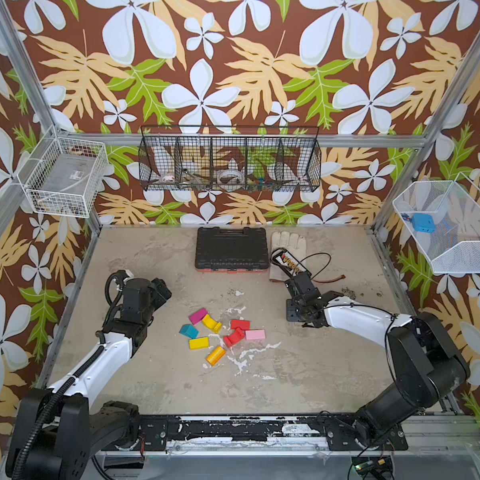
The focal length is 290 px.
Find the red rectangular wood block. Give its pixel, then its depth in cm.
(235, 323), 95.4 cm
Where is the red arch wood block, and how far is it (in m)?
(229, 341), 0.894 m
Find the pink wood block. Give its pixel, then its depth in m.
(250, 335), 0.921 m
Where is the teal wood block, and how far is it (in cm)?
(187, 330), 91.3 cm
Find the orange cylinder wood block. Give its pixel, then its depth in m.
(215, 357), 0.877 m
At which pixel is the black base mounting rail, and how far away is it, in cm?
(158, 431), 75.8 cm
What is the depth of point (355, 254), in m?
1.142
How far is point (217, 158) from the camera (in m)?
0.981
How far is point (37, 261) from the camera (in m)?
0.876
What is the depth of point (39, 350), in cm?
87.9
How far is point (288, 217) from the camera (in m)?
1.237
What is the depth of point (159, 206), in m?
1.192
